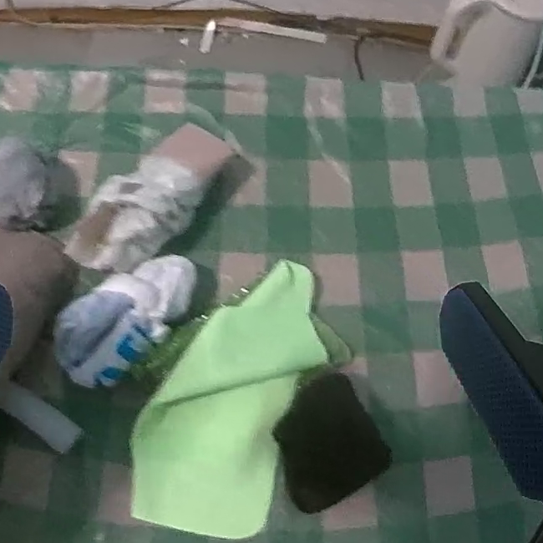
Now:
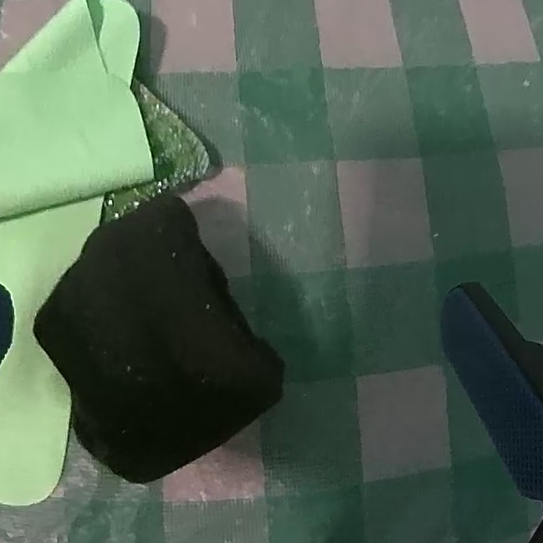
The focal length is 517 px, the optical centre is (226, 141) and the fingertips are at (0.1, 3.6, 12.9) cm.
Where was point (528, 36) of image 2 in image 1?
[523, 272]
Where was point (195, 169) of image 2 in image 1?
[344, 357]
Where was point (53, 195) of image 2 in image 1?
[275, 372]
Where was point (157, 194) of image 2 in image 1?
[327, 371]
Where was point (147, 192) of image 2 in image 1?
[322, 370]
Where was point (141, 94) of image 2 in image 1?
[313, 318]
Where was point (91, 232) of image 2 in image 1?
[296, 391]
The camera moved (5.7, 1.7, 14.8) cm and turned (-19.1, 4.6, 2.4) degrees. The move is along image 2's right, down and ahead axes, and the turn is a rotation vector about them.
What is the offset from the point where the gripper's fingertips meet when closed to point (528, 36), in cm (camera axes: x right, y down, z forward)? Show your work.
In image 1: (523, 272)
Lens distortion: too large to triangulate
Estimated depth ≈ 17.8 cm
Right of the camera ≈ 12.1 cm
Down from the camera ≈ -4.2 cm
From the fingertips = (right, down, depth) - fingertips = (12.1, -4.2, 17.8) - (0.1, 3.6, 12.9) = (12.0, -7.8, 4.9) cm
Between the fingers? no
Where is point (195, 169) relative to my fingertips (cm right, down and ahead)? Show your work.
In image 1: (344, 357)
Lens distortion: too large to triangulate
Estimated depth ≈ 15.7 cm
Right of the camera = (x - centre x) * depth / focal length = (195 - 226) * 15.7 / 517 = -0.9 cm
Down from the camera = (y - centre y) * depth / focal length = (169 - 141) * 15.7 / 517 = 0.9 cm
From the fingertips = (right, down, depth) - fingertips = (-0.9, 0.9, 15.7) - (0.1, 3.6, 12.9) = (-1.0, -2.7, 2.8) cm
Between the fingers? no
